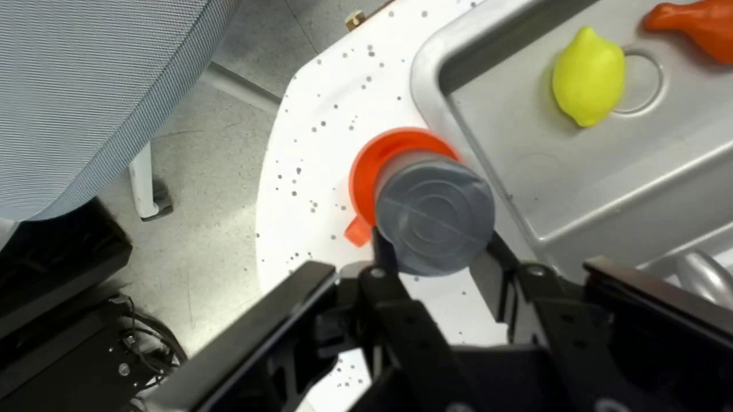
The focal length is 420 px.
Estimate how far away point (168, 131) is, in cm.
83.9
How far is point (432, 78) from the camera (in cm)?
22.7
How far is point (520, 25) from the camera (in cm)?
26.3
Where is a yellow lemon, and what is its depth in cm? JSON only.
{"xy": [588, 73], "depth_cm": 24.9}
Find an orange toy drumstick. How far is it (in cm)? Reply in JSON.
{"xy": [701, 19], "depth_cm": 24.9}
